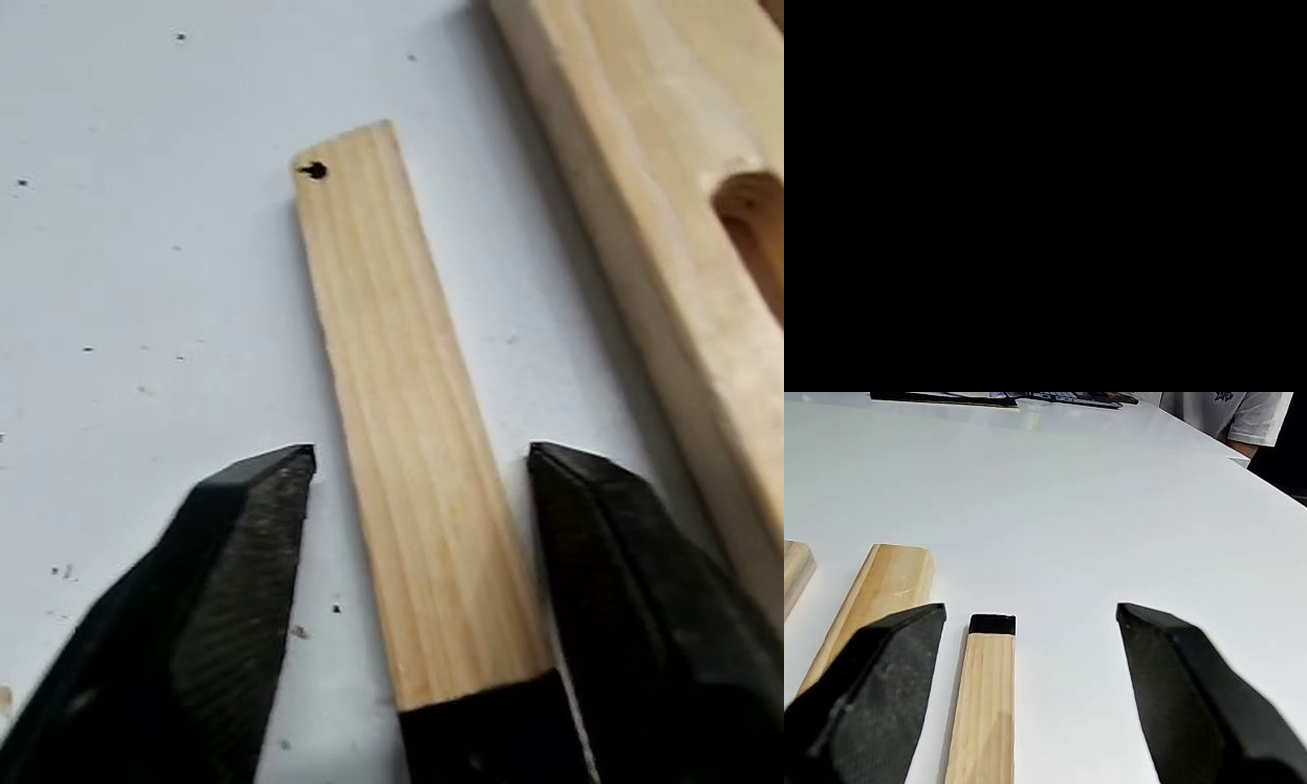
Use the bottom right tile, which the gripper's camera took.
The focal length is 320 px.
Prompt: Under 20 cm from the camera, the bar located at (977, 720)? Answer yes or no.
Response: yes

Prompt: the camera and the point at (1288, 672) less than 50 cm apart? Answer yes or no.
Response: yes

Prompt: Is the point at (1012, 726) set back farther from the camera than the point at (1065, 684)? Answer yes or no.
Response: no

Prompt: I'd like the distance from the camera to the point at (886, 685). No need to be exact.
Response: The distance from the camera to the point at (886, 685) is 7 cm.

Prompt: Can you tell how far the point at (1077, 723) is from the camera? No need to be exact.
Response: From the viewpoint of this photo, the point at (1077, 723) is 14 cm away.

Prompt: Please report the distance between the lens and the point at (863, 667). No need to be exact.
Response: The distance between the lens and the point at (863, 667) is 6 cm.

Prompt: Guess how far the point at (798, 558) is from the lens. No need to be exact.
Response: The depth of the point at (798, 558) is 17 cm.

